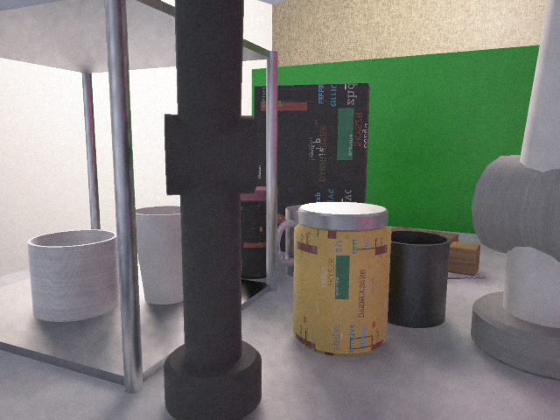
Quick one: depth of the jar seen at (341,277) (mm)?
=> approx. 362 mm
Given the block seen at (464,258) and the cup seen at (160,253), return the one farther from the camera.
=> the block
distance camera the mug seen at (417,279)
Give it in mm.
=> approx. 431 mm
In this photo, does the point at (205,416) lie less than 400 mm from the point the shot was taken from? Return a boolean.
=> true
Work out how far the point at (318,98) is from the camera's viewpoint. Give it in mm.
=> approx. 693 mm
